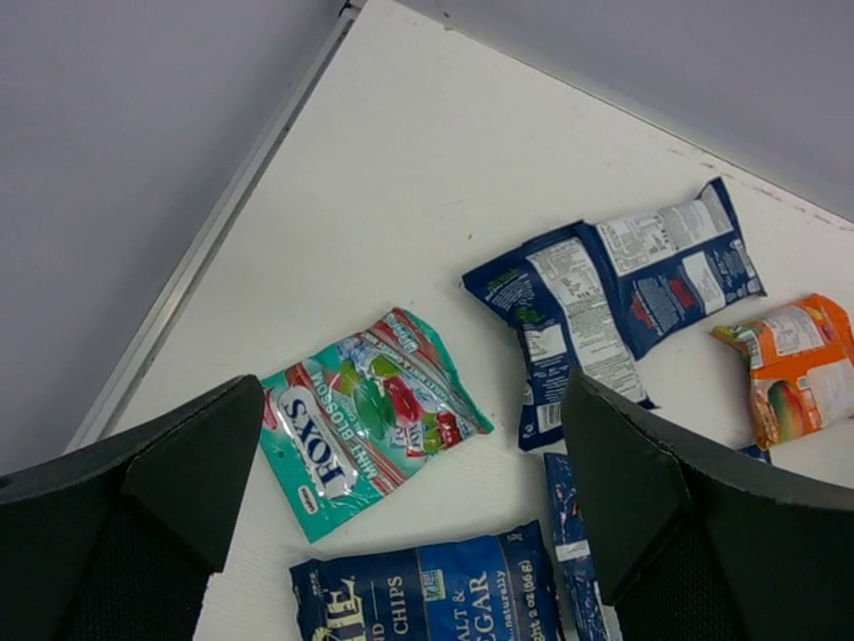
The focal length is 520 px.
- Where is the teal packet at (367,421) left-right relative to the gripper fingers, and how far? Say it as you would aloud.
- Five centimetres to the left
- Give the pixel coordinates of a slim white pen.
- Can't see any slim white pen
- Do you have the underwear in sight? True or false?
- False
